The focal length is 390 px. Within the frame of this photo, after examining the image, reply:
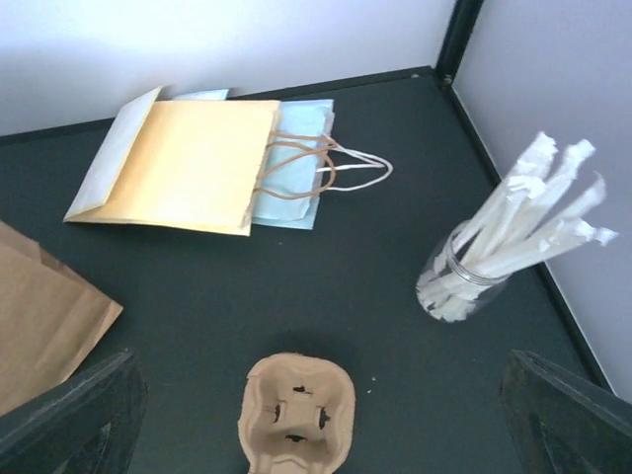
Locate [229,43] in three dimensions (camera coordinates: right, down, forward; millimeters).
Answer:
(-120, -282, 557)

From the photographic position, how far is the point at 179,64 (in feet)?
1.87

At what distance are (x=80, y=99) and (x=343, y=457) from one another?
0.61m

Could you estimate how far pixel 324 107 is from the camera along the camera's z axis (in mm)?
546

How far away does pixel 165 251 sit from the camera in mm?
494

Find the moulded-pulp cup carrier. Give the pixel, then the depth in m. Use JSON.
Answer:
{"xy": [298, 416], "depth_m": 0.389}

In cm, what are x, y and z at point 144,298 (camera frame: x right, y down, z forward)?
(-20.2, 7.3, 46.5)

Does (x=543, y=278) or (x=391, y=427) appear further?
(x=543, y=278)

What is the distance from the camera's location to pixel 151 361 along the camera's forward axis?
0.43 meters

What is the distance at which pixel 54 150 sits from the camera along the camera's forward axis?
0.57 metres

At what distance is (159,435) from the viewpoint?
39.6 centimetres

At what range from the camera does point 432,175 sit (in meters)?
0.54

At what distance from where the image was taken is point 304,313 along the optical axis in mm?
451

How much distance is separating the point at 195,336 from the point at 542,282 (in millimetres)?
420

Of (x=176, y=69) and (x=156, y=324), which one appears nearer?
(x=156, y=324)

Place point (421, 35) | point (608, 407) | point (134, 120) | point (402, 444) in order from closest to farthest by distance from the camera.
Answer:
1. point (608, 407)
2. point (402, 444)
3. point (134, 120)
4. point (421, 35)

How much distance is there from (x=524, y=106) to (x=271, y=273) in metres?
0.40

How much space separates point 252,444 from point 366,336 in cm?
16.6
